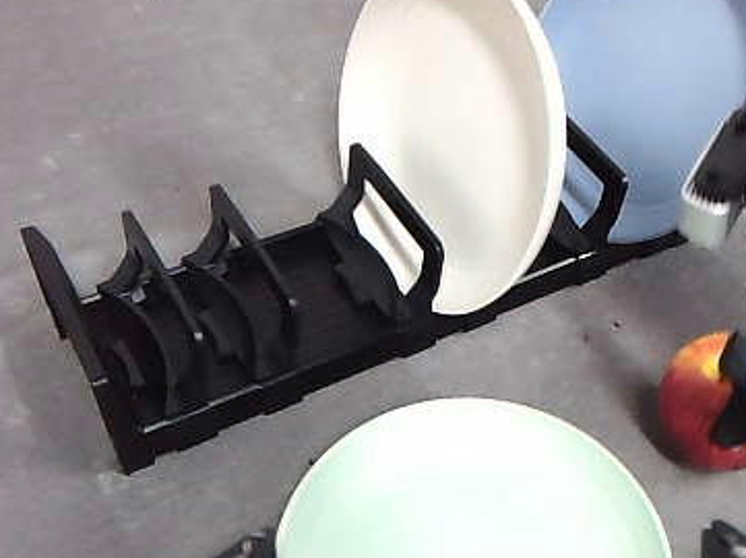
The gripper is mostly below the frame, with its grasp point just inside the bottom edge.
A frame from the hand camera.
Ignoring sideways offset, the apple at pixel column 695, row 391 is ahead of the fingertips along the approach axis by 36 centimeters.
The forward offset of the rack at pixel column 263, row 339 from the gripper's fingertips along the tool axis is 39 centimeters.
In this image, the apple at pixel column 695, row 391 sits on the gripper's right.
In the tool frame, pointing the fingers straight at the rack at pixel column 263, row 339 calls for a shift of 13 centimeters left and 10 centimeters down.
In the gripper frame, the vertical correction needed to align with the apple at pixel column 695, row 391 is 12 centimeters down.
